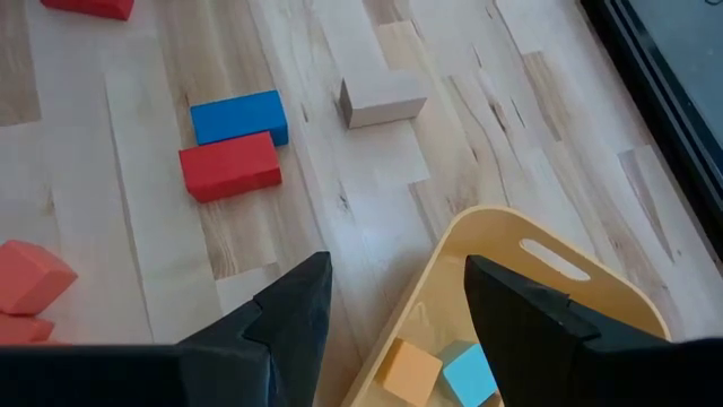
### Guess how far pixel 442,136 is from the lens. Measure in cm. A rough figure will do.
30 centimetres.

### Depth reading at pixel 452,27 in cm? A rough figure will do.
34 centimetres.

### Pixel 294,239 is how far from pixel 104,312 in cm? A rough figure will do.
13 centimetres.

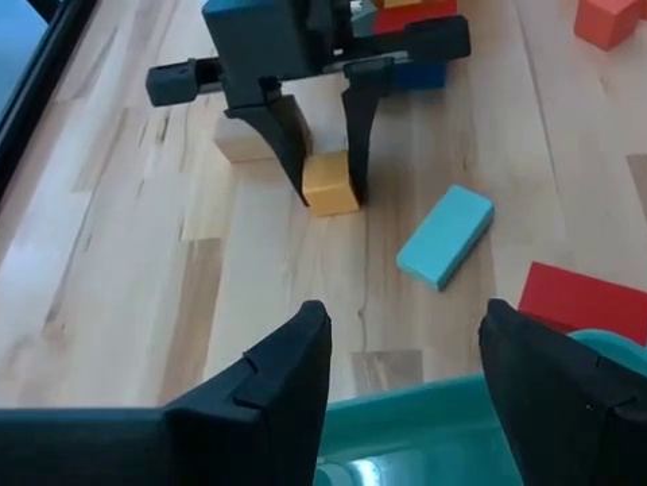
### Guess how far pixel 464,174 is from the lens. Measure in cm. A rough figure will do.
28 centimetres.

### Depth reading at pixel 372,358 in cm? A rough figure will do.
24 centimetres.

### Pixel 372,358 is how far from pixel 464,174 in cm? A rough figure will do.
13 centimetres.

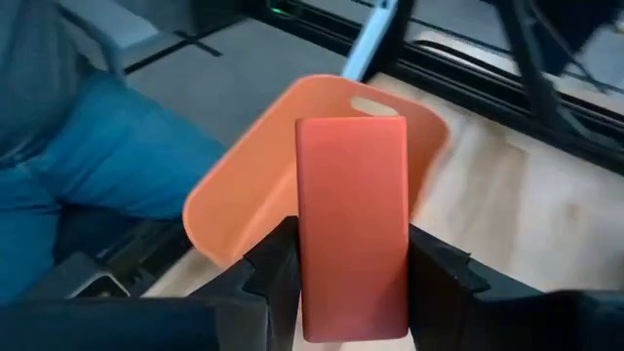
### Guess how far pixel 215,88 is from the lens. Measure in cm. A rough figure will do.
142 centimetres.

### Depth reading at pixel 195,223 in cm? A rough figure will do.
19 centimetres.

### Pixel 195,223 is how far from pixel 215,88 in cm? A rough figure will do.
136 centimetres.

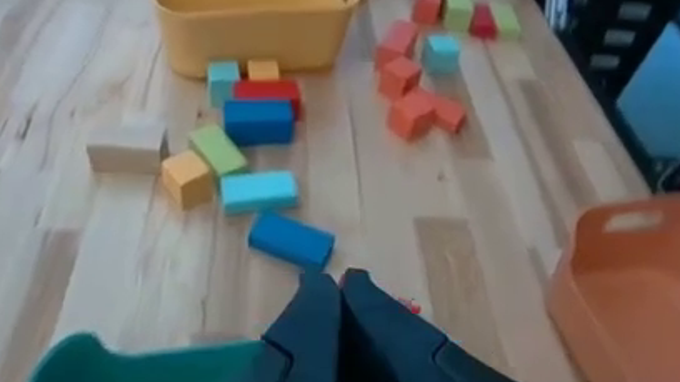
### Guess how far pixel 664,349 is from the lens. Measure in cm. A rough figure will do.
40 centimetres.

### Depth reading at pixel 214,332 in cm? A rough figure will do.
36 centimetres.

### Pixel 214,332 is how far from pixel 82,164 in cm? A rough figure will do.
20 centimetres.

